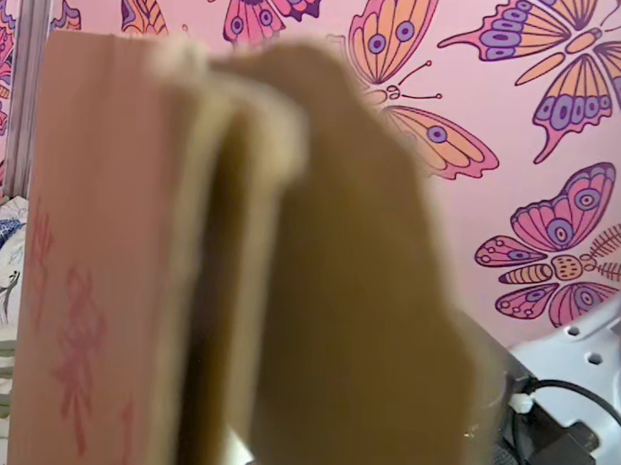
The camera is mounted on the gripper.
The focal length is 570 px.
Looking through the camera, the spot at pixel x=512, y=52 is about 72.1 centimetres away.
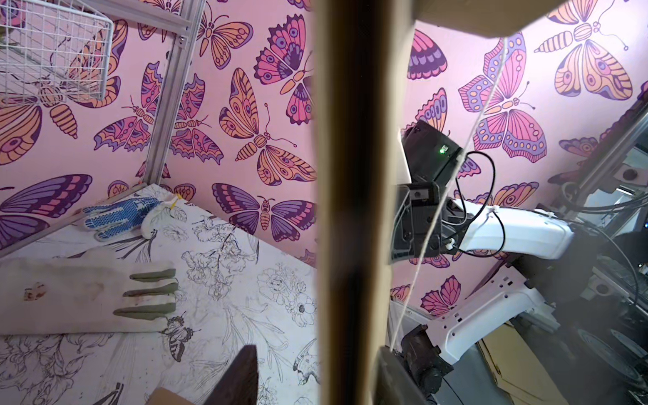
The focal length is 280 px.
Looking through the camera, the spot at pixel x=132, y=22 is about 53.9 centimetres away.
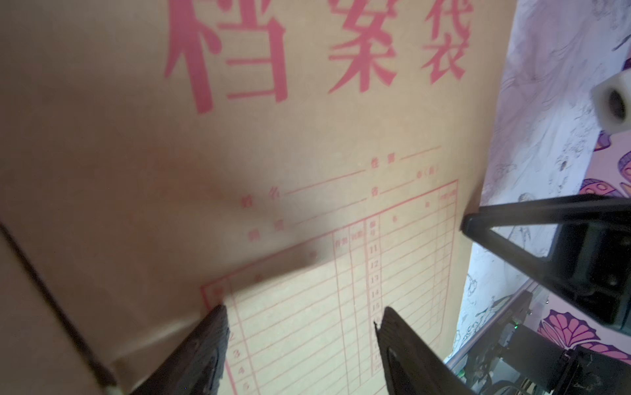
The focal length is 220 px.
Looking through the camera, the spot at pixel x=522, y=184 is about 25.5 centimetres away.
